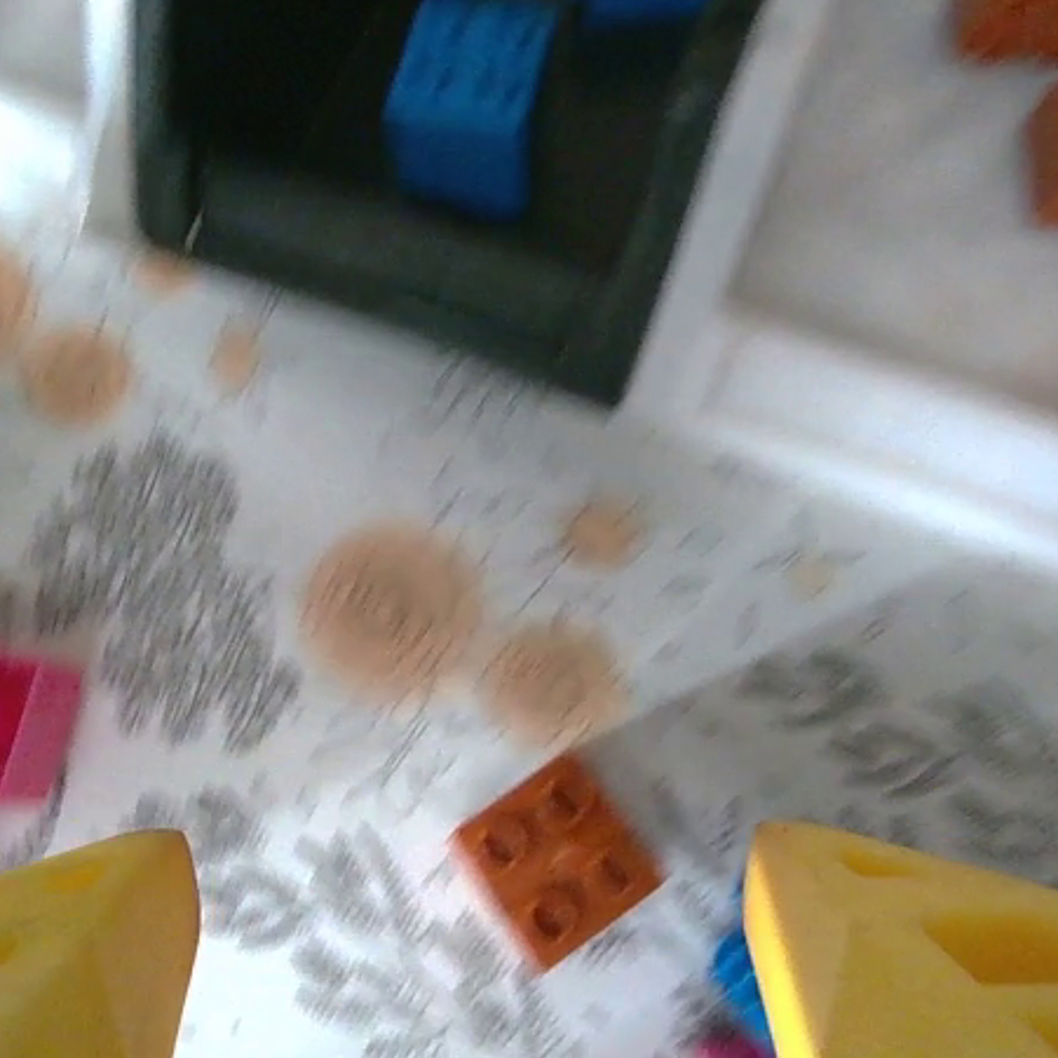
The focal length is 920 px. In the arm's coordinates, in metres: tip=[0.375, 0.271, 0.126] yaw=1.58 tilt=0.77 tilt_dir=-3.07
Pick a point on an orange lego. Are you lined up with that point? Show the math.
Orange lego: pixel (561, 852)
Going straight down, the gripper lands at: (499, 852)
Gap right in the picture ≈ 0.012 m
Gap up in the picture ≈ 0.000 m
Picture right, in the arm's axes = (cos(yaw), sin(yaw)) = (cos(1.58), sin(1.58)) = (-0.009, 1.000)
Picture up, in the arm's axes = (-sin(yaw), cos(yaw)) = (-1.000, -0.009)
Move = gap right · picture right + gap up · picture up = 0.012 · (-0.009, 1.000) + 0.000 · (-1.000, -0.009) = (0.000, 0.012) m
Target = tip + move = (0.375, 0.271) + (0.000, 0.012) = (0.375, 0.283) m
Length of the move = √(0.000² + 0.012²) = 0.012 m
Lined up (within 0.02 m)? 0.012 < 0.02, so yes
